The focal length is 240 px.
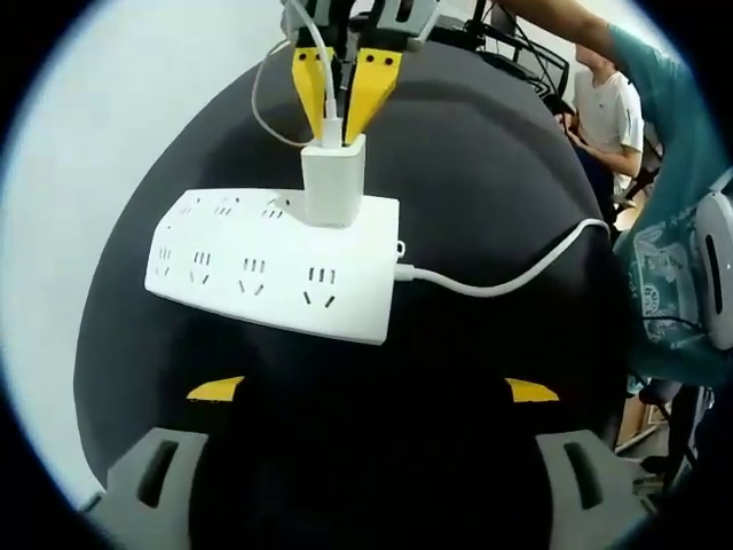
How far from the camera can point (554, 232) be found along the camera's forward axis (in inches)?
7.87

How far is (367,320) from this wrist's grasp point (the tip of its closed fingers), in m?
0.028

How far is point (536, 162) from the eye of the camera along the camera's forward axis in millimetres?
242

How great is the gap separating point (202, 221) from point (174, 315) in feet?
0.280

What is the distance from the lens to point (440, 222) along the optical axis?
19.5 centimetres

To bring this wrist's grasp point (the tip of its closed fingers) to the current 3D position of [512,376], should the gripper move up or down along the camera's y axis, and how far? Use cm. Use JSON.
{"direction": "down", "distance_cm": 2.4}

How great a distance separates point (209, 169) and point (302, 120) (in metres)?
0.129

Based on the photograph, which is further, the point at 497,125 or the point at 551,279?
the point at 497,125

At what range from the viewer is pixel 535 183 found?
0.737 feet

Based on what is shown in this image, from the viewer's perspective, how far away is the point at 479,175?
0.220 metres

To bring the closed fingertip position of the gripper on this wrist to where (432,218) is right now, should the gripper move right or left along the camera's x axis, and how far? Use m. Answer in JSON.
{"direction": "right", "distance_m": 0.054}

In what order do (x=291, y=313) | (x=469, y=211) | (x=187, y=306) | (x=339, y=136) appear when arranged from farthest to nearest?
(x=469, y=211)
(x=187, y=306)
(x=291, y=313)
(x=339, y=136)

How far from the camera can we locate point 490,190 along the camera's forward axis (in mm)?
214

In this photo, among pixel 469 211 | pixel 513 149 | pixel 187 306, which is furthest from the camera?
pixel 513 149

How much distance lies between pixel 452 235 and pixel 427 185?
2.24 inches

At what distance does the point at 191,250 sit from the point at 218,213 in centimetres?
3.5

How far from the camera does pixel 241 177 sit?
21.2 cm

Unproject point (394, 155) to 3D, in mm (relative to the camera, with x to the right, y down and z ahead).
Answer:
(24, -123, 225)

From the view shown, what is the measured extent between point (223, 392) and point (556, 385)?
0.756 ft

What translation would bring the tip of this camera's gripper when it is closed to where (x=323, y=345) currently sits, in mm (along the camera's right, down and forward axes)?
(-29, -4, 31)

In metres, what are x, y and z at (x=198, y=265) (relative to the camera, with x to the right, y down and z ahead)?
(-0.121, -0.008, 0.139)

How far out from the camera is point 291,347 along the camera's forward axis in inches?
6.06

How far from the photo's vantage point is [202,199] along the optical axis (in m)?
0.163

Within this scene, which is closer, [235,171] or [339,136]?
[339,136]

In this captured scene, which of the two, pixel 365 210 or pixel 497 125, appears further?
pixel 497 125

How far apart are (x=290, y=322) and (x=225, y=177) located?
0.628 ft

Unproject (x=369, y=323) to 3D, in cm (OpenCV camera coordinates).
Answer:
(-0.1, 2.7, 13.6)
